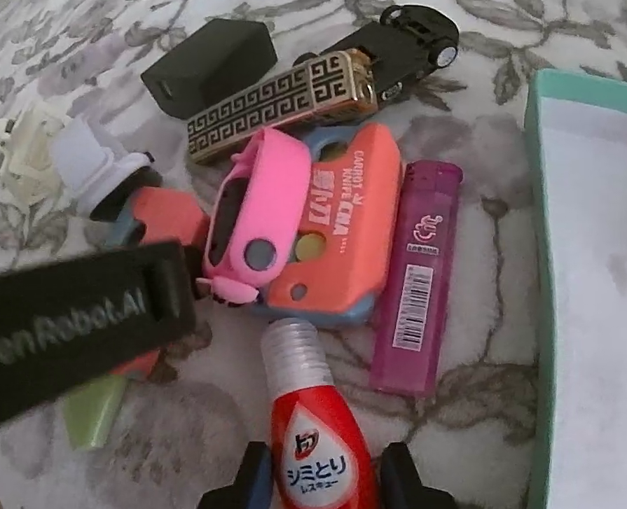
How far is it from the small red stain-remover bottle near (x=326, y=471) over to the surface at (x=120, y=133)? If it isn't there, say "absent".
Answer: approx. 19.5 centimeters
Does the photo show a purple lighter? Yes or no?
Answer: yes
